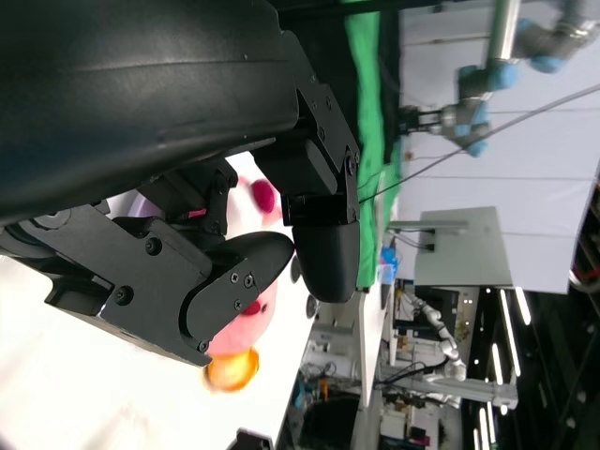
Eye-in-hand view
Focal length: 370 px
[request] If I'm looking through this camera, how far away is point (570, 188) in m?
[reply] 2.045
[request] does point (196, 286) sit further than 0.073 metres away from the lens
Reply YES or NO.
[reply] YES
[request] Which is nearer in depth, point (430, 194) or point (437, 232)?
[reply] point (437, 232)
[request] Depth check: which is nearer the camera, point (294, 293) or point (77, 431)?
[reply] point (77, 431)
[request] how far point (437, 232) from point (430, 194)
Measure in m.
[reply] 0.727
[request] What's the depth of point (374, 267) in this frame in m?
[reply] 1.185
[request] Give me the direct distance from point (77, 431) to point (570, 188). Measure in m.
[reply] 2.439
